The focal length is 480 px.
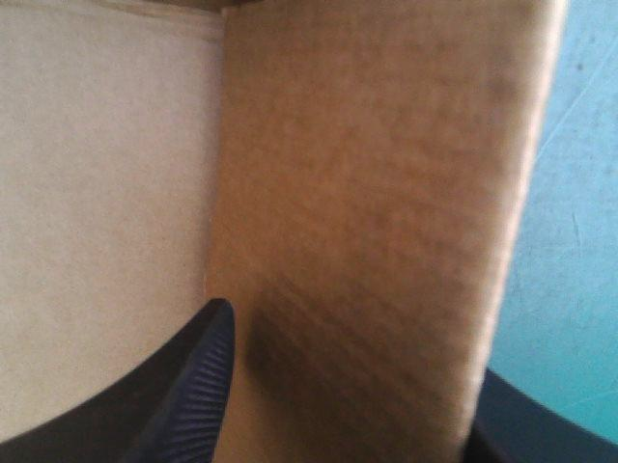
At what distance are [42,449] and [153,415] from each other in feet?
0.049

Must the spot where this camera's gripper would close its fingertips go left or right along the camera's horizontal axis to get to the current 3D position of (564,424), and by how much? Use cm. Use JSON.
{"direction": "right", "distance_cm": 3.6}

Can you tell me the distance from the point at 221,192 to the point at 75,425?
0.312 ft

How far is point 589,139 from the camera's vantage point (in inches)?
6.65

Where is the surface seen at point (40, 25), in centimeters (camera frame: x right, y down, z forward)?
(-8.2, -5.7, 14.8)

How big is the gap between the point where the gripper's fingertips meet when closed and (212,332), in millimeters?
32

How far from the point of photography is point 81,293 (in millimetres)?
168

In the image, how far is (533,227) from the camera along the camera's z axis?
17.4cm

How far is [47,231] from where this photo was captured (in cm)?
16.2

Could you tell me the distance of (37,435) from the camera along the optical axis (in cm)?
6.4

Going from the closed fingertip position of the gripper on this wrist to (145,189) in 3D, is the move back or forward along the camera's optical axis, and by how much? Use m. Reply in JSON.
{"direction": "forward", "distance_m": 0.039}

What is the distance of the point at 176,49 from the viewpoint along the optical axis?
0.153 m

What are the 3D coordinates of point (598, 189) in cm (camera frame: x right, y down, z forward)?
(10.4, -0.7, 17.3)

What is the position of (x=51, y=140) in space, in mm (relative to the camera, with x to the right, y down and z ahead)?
(-83, -22, 156)

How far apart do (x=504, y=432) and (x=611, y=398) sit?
16.3 centimetres

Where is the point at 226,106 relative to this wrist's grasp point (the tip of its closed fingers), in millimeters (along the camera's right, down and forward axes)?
(-27, -65, 29)

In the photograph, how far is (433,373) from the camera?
75 mm

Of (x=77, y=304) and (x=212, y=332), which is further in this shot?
(x=77, y=304)

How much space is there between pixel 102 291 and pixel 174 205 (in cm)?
4.0

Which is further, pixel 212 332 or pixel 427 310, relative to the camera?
pixel 212 332

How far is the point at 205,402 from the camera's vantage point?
9.5 centimetres

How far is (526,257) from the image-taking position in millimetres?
177

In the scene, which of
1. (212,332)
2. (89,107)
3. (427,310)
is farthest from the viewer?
(89,107)

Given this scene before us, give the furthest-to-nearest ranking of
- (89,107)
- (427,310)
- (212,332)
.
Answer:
(89,107), (212,332), (427,310)

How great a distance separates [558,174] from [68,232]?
17.2 centimetres

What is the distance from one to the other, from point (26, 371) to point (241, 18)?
0.144m
